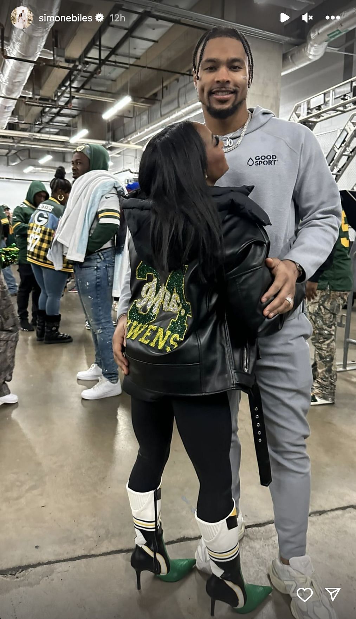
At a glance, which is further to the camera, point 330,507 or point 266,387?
point 330,507

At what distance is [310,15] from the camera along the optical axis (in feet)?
6.73

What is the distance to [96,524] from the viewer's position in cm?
143

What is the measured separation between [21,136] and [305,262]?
12.9 m

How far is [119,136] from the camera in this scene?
42.9 ft

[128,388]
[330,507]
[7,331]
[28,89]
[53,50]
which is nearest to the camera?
[128,388]

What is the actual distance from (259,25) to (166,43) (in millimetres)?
3456

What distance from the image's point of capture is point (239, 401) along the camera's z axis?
46.5 inches

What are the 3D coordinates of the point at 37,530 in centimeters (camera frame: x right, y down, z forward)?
(-49, 78, 140)

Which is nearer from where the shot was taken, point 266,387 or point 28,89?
point 266,387

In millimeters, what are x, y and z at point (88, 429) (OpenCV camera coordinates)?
(-491, 659, 2188)

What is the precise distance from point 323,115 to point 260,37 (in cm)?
547

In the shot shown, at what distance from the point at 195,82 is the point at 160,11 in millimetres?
2380

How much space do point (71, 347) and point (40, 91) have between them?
734 cm

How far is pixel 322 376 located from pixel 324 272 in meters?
0.69

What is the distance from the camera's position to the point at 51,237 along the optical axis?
349cm

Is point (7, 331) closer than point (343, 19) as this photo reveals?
No

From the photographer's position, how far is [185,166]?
0.77 m

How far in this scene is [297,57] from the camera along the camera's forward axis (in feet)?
15.4

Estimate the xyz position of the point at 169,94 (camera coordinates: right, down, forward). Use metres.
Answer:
(-0.19, -4.97, 9.20)

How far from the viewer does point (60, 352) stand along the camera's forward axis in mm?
3604

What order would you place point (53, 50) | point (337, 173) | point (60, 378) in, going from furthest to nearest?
point (337, 173) → point (53, 50) → point (60, 378)

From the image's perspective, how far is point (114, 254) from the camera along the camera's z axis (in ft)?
8.20
